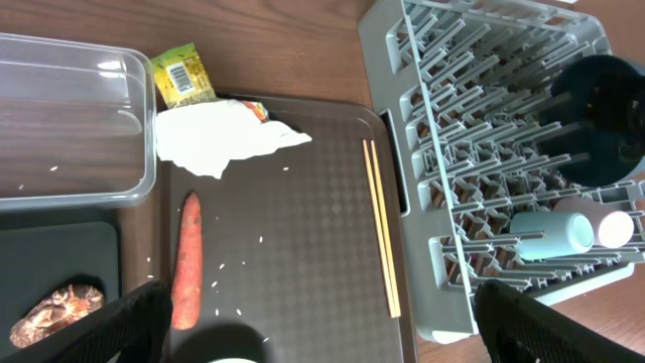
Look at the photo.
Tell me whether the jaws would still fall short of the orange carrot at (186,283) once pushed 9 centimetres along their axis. Yes
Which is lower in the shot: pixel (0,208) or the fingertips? The fingertips
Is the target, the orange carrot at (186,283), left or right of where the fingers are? left
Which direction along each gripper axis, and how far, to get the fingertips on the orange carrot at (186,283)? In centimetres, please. left 13.6, down 15.9 and forward 17.3
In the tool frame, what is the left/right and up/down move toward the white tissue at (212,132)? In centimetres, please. left 12.1 and down 3.5
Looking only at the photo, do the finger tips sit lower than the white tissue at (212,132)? Yes
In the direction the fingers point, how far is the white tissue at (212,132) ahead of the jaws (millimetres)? 267
